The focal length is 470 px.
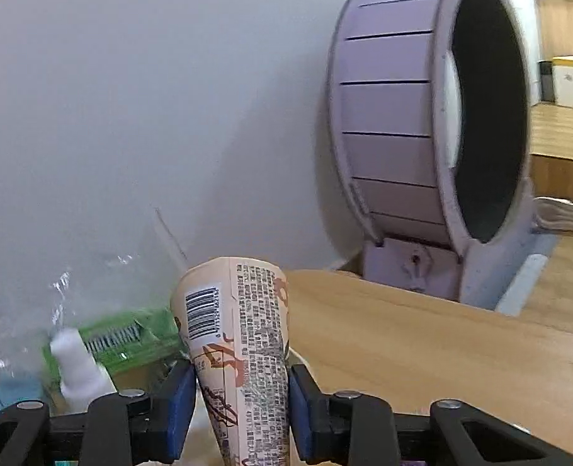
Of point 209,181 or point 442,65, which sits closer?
point 442,65

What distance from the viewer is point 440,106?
2.947 feet

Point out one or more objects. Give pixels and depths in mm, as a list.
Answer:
- paper cone wrapper (242,347): 132 mm
- large purple wheel (431,133): 910 mm

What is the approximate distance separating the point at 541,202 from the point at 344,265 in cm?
80.1

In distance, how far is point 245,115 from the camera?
3.434 ft

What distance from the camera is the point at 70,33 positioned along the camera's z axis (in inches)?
28.69

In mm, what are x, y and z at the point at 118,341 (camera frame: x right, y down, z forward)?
(-99, 64, 260)

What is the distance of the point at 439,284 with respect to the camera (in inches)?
45.60

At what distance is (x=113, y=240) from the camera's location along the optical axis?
86.2 cm

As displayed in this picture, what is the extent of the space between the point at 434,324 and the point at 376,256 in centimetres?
92.0

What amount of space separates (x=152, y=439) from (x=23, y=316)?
0.181 metres

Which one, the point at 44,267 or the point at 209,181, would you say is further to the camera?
the point at 209,181

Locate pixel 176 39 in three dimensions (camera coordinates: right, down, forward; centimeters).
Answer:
(-21.6, -40.0, 88.8)

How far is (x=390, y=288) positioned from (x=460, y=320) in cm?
8.3

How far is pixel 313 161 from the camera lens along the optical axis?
4.061 feet

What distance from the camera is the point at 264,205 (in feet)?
3.731

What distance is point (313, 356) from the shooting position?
1.167ft
